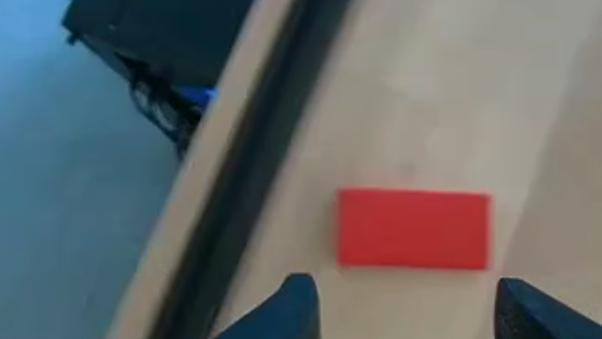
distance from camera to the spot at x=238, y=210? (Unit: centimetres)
23.7 centimetres
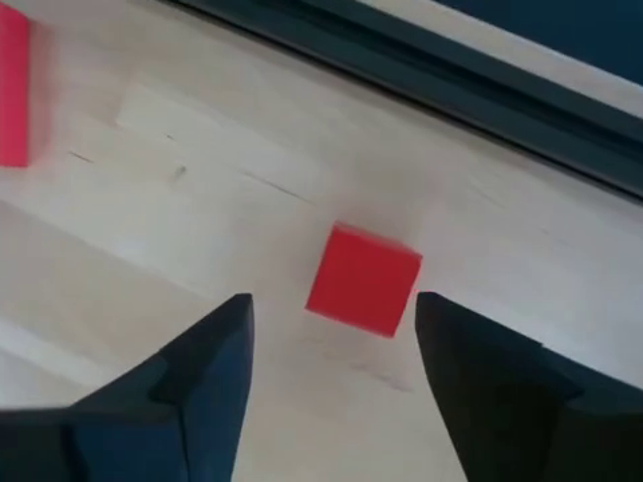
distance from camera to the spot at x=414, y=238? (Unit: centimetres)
17.0 centimetres
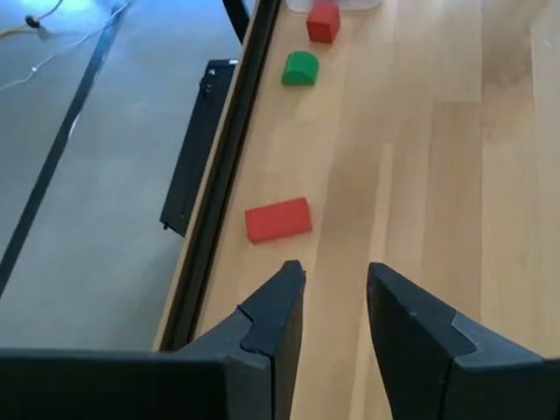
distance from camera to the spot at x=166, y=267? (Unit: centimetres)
131.9 centimetres
